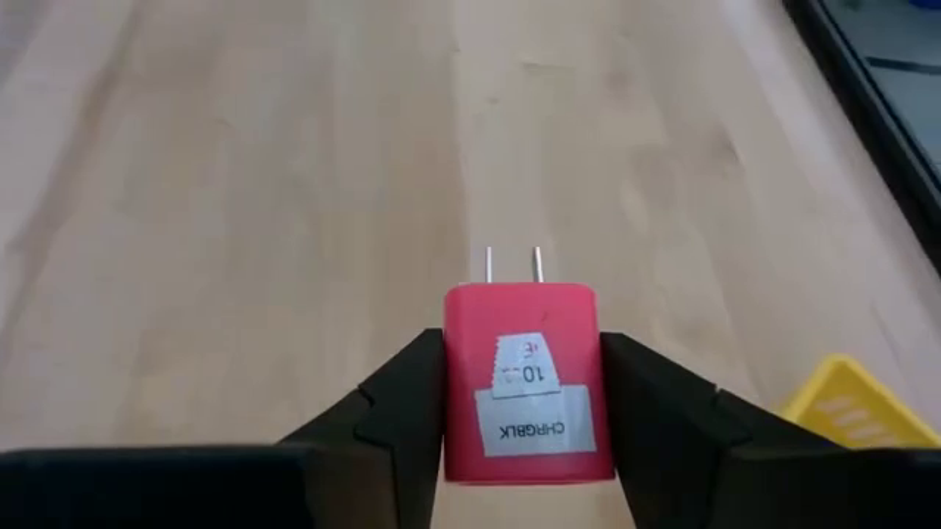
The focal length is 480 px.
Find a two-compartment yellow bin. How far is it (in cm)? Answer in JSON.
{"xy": [844, 406], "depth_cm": 17.9}
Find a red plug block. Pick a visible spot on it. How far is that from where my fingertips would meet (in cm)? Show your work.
Where the fingertips would meet: at (518, 347), depth ≈ 10.9 cm
Red plug block: at (527, 416), depth ≈ 8.3 cm
Ahead = object depth - fingertip depth = 8.3 - 10.9 = -2.6 cm
Right of the fingertips ≈ -0.1 cm
Down from the fingertips ≈ 0.8 cm
Distance = sqrt(ahead^2 + right^2 + down^2) = sqrt((-2.6)^2 + (-0.1)^2 + 0.8^2) = 2.7 cm
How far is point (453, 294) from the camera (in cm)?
9.7
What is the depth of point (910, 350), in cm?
26.7
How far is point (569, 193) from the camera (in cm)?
28.1
